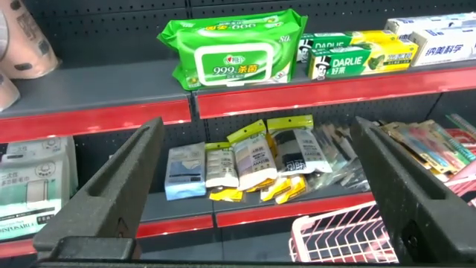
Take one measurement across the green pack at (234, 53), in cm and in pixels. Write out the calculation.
True span ~ 10.2 cm
Edge pixels: (231, 17), (237, 85)
Span in the image = sqrt((237 - 231)**2 + (85 - 17)**2) = 68 px
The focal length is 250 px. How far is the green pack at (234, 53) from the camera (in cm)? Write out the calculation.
Distance from the camera = focal length * true span / span in the image = 250 * 10.2 / 68 = 37.5 cm
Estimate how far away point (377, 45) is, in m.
0.431
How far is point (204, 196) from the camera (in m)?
0.739
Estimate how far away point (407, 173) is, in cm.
9.2
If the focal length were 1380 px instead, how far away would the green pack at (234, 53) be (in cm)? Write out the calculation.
Distance from the camera = focal length * true span / span in the image = 1380 * 10.2 / 68 = 207.0 cm
